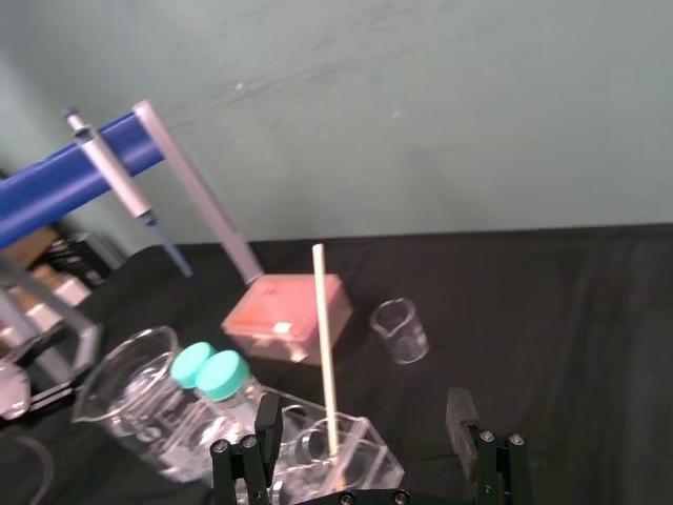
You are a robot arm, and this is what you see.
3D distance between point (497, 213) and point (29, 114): 142.8 centimeters.
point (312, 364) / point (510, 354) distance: 19.4 centimeters.
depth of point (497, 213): 78.6 centimeters.
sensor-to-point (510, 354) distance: 35.2 centimeters.
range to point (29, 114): 129.7 centimeters.
